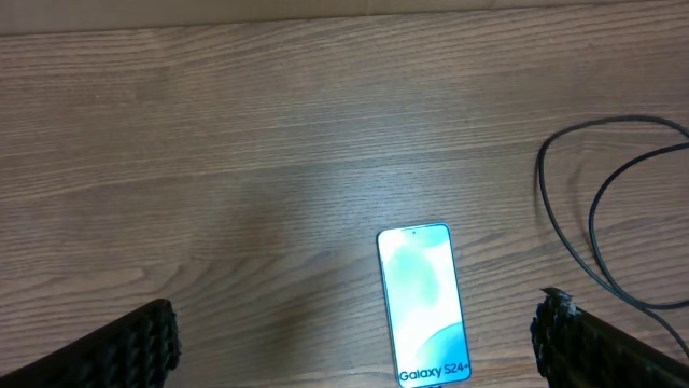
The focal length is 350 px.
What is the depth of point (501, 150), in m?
0.384
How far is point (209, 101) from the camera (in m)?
0.370
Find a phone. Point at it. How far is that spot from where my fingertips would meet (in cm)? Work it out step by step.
Where the fingertips would meet: pixel (342, 318), depth ≈ 9.5 cm
Phone: pixel (415, 248), depth ≈ 35.7 cm
Ahead = object depth − fingertip depth = 35.7 − 9.5 = 26.2 cm
Right of the fingertips ≈ 7.2 cm
Down from the fingertips ≈ 2.1 cm
Straight-line distance = √(ahead² + right² + down²) = √(26.2² + 7.2² + 2.1²) = 27.3 cm
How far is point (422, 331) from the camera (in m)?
0.350
